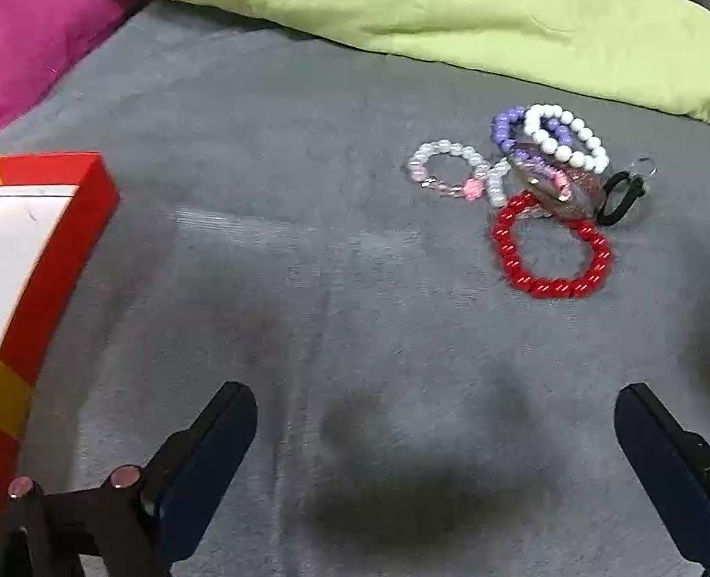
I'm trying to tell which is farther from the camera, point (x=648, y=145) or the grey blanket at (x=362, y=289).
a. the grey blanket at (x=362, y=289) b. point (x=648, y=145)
b
